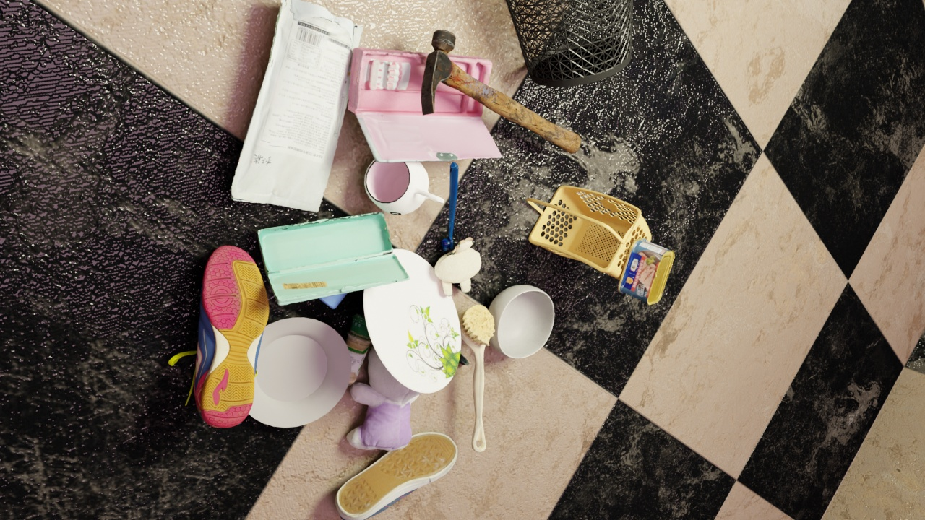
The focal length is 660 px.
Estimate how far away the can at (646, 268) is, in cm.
111.0
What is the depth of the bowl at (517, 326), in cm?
119.9
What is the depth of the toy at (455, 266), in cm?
110.5
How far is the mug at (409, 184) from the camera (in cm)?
97.6
